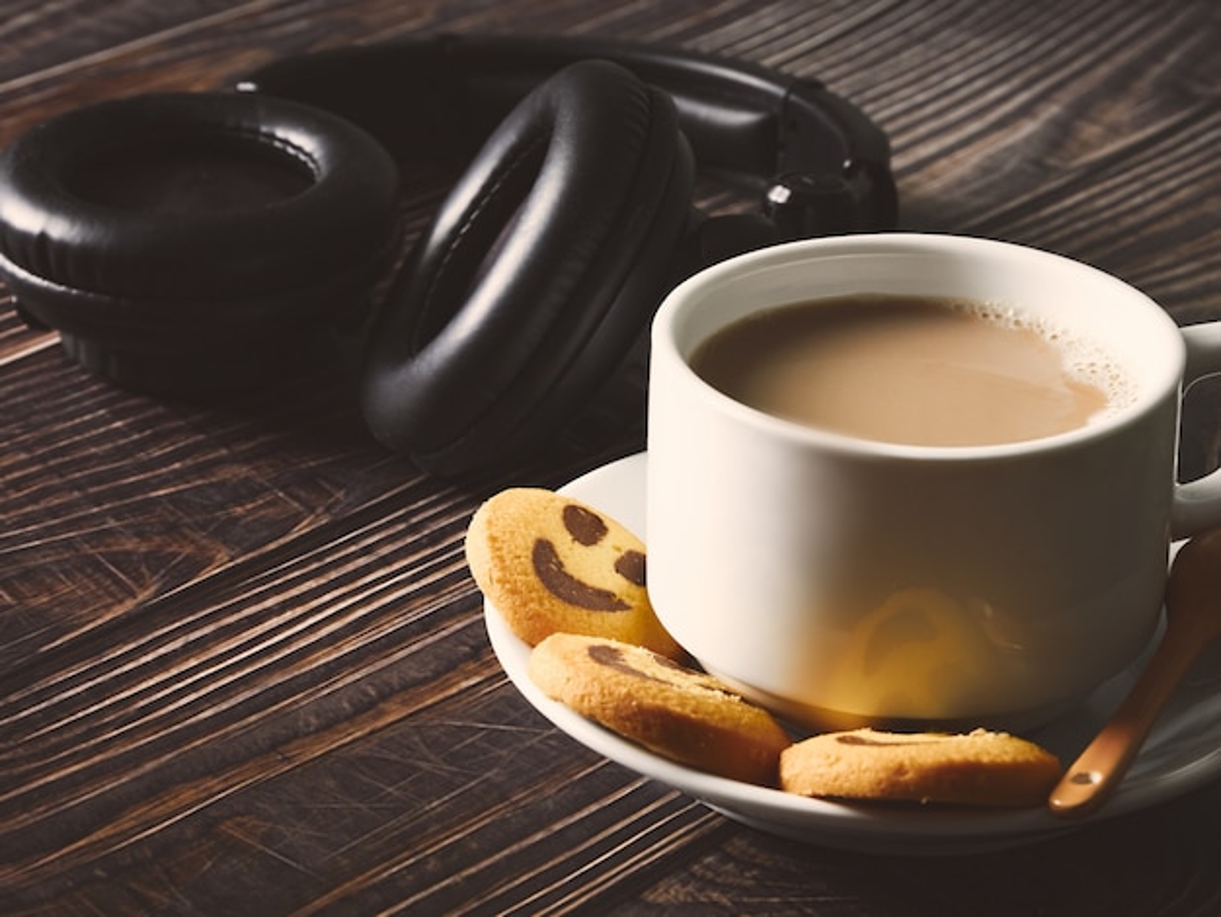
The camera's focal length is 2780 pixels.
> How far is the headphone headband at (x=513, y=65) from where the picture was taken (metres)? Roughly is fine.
0.71 metres
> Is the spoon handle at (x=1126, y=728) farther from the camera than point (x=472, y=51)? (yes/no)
no
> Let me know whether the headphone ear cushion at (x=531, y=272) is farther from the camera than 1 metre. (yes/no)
no
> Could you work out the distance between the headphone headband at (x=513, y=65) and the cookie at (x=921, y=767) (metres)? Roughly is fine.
0.36 metres
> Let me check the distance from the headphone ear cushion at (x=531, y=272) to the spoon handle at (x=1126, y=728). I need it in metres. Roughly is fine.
0.16 metres
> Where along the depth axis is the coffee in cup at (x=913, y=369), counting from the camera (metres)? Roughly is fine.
0.45 metres
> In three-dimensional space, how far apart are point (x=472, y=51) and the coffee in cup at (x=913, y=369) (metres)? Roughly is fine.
0.29 metres
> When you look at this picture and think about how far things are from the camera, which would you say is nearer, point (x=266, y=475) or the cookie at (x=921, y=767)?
the cookie at (x=921, y=767)
